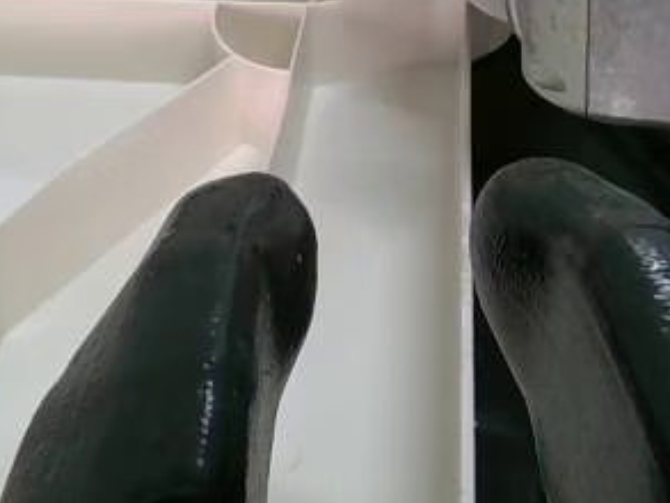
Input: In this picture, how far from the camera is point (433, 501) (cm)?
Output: The camera depth at point (433, 501) is 18.0 cm.
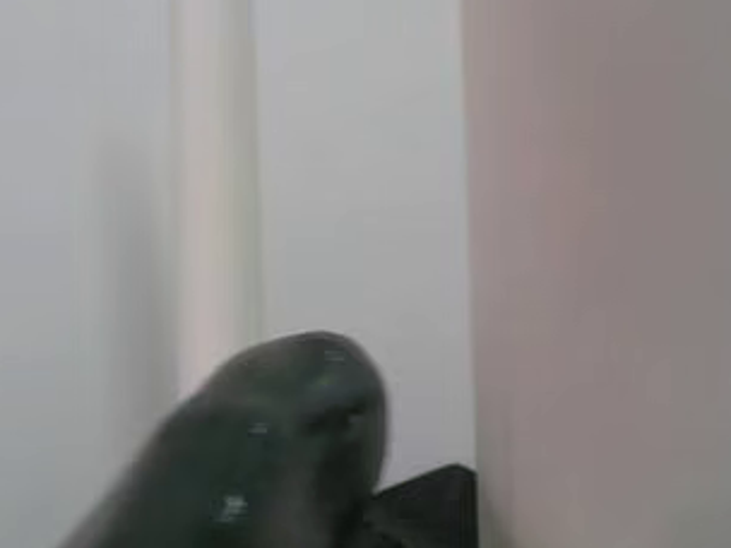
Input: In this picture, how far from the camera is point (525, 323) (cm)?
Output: The camera depth at point (525, 323) is 7.1 cm.
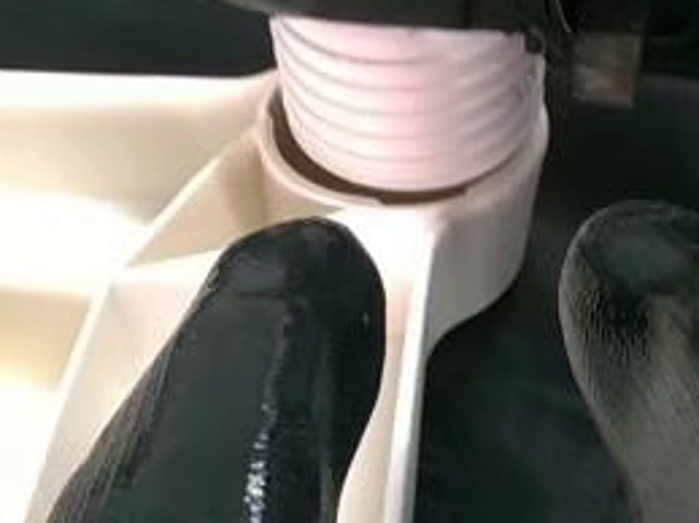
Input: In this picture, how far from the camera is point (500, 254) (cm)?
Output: The camera depth at point (500, 254) is 20.4 cm.
